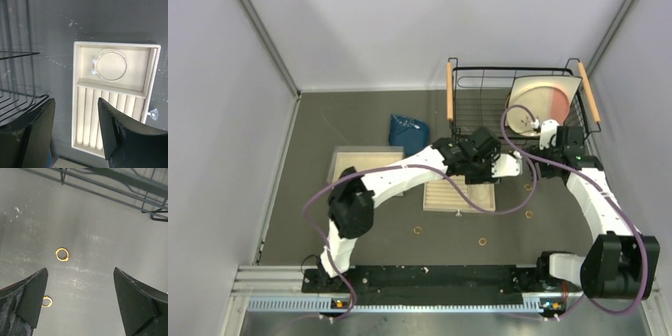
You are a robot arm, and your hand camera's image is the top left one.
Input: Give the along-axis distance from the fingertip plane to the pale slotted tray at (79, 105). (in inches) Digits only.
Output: 2.7
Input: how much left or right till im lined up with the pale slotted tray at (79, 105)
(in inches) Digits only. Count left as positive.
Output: -0.3
